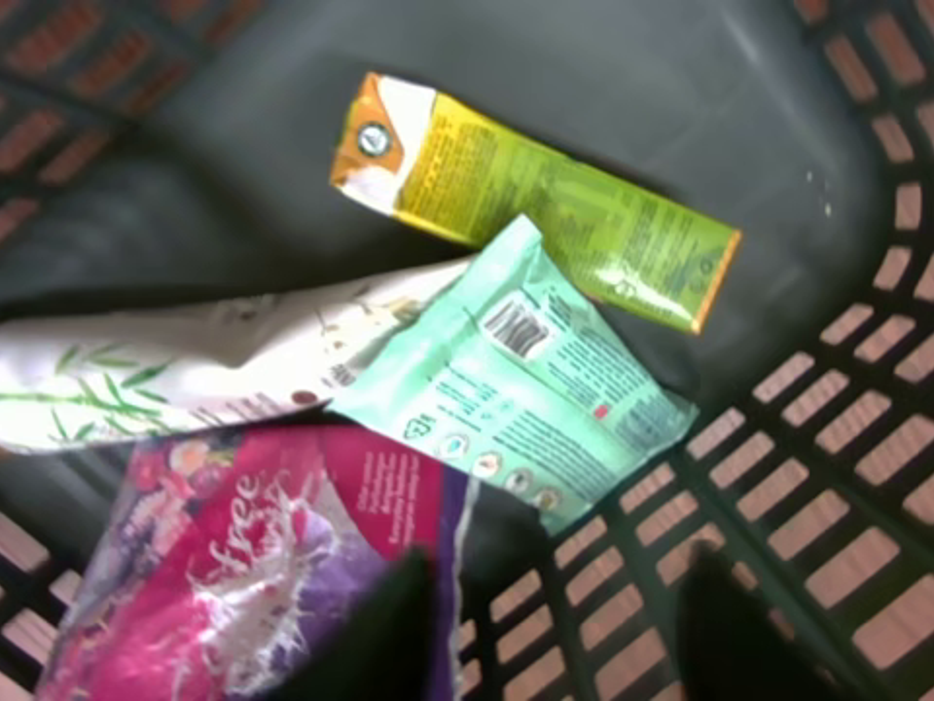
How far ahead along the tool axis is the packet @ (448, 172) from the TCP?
16.4 centimeters
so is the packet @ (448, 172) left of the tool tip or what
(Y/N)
Y
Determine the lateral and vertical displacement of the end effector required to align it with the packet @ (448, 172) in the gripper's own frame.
left 3.6 centimeters; up 3.0 centimeters
